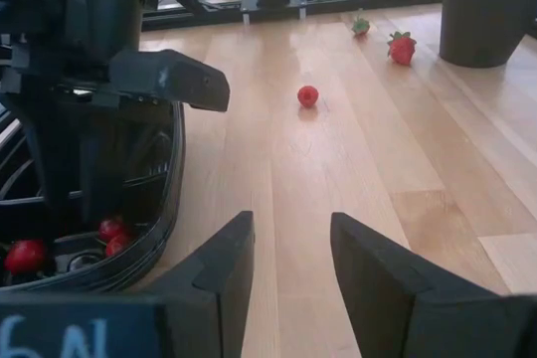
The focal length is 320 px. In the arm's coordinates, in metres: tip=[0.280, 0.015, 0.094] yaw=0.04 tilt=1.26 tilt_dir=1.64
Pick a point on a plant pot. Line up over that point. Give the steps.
Plant pot: at (485, 24)
Spot straight below the gripper: below the picture
Offset right in the picture ~ 0.239 m
Offset up in the picture ~ 0.322 m
Picture right, in the arm's axes = (cos(yaw), sin(yaw)) = (cos(0.04), sin(0.04)) = (0.999, 0.040)
Picture up, in the arm's axes = (-sin(yaw), cos(yaw)) = (-0.040, 0.999)
Move = offset right * picture right + offset up * picture up = 0.239 * (0.999, 0.040) + 0.322 * (-0.040, 0.999) = (0.226, 0.331) m
Goal = tip + move = (0.280, 0.015) + (0.226, 0.331) = (0.506, 0.346) m
Distance to move = sqrt(0.226**2 + 0.331**2) = 0.401 m
Lined up to begin with (within 0.02 m)? 0.401 >= 0.02, so no
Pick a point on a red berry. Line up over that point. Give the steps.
Red berry: at (25, 259)
Spot straight below the gripper: below the picture
Offset right in the picture ~ -0.182 m
Offset up in the picture ~ 0.061 m
Picture right, in the arm's axes = (cos(yaw), sin(yaw)) = (cos(0.04), sin(0.04)) = (0.999, 0.040)
Picture up, in the arm's axes = (-sin(yaw), cos(yaw)) = (-0.040, 0.999)
Move = offset right * picture right + offset up * picture up = -0.182 * (0.999, 0.040) + 0.061 * (-0.040, 0.999) = (-0.184, 0.054) m
Goal = tip + move = (0.280, 0.015) + (-0.184, 0.054) = (0.096, 0.069) m
Distance to move = sqrt((-0.184)**2 + 0.054**2) = 0.192 m
Lined up to begin with (within 0.02 m)? 0.192 >= 0.02, so no
